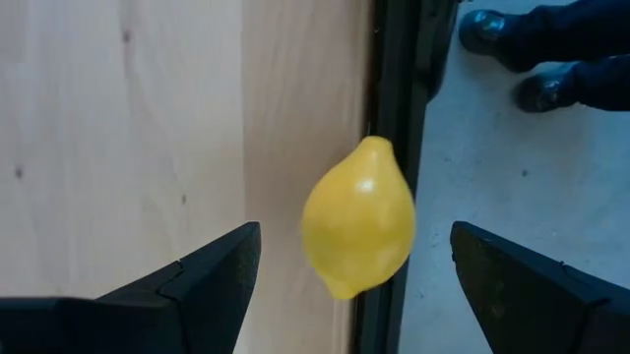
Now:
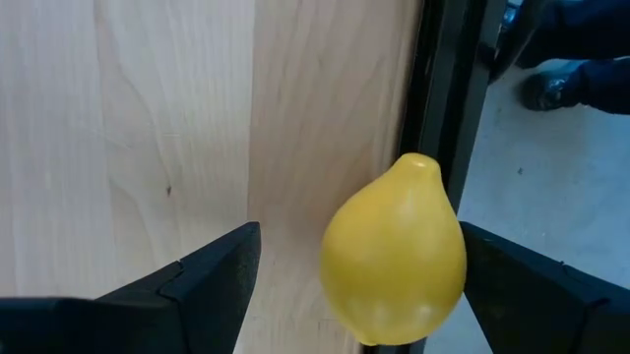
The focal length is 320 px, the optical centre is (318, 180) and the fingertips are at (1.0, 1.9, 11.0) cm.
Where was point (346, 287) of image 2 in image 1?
[323, 249]
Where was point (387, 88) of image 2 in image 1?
[348, 107]
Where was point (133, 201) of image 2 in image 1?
[155, 210]
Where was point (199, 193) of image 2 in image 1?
[207, 200]
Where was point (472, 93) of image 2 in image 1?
[415, 107]
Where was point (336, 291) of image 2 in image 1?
[315, 254]
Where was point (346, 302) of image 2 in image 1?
[324, 261]
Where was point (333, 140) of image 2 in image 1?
[310, 146]
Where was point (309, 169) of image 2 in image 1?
[293, 172]
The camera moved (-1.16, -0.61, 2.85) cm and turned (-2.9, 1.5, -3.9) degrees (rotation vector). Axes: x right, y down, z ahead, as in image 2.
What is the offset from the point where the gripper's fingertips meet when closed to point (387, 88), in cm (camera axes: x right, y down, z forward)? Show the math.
In image 1: (348, 107)
Lens distortion: small
Without the rotation = (348, 107) rotated by (2.9, -1.5, 3.9) degrees = (345, 92)
Shift in x = 345 − 387 = -42 px
Pixels from centre = 345 − 318 = 27 px
Depth = (focal length × move right − pixels from centre × move ahead) / shift = (320 × (-1.16) − 27 × 2.85) / (-42) = (-371.2 − 76.95) / (-42) = -448.15 / (-42) = 10.7 cm
Right of the camera = (x − centre x) × depth / focal length = (387 − 318) × 10.7 / 320 = 2.3 cm
Down from the camera = (y − centre y) × depth / focal length = (88 − 180) × 10.7 / 320 = -3.1 cm
From the fingertips = (right, down, depth) − fingertips = (2.3, -3.1, 10.7) − (1.0, 1.9, 11.0) = (1.3, -5.0, -0.3) cm
Would closing now pinch that exact spot? no
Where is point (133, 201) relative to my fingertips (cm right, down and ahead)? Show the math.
In image 1: (155, 210)
Lens distortion: small
Without the rotation = (155, 210) rotated by (2.9, -1.5, 3.9) degrees = (144, 182)
Shift in y = 182 − 201 = -19 px
Pixels from centre = 182 − 180 = 2 px
Depth = (focal length × move down − pixels from centre × move ahead) / shift = (320 × (-0.61) − 2 × 2.85) / (-19) = (-195.2 − 5.7) / (-19) = -200.9 / (-19) = 10.6 cm
Right of the camera = (x − centre x) × depth / focal length = (133 − 318) × 10.6 / 320 = -6.1 cm
Down from the camera = (y − centre y) × depth / focal length = (201 − 180) × 10.6 / 320 = 0.7 cm
From the fingertips = (right, down, depth) − fingertips = (-6.1, 0.7, 10.6) − (1.0, 1.9, 11.0) = (-7.1, -1.2, -0.4) cm
Would closing now pinch that exact spot? no
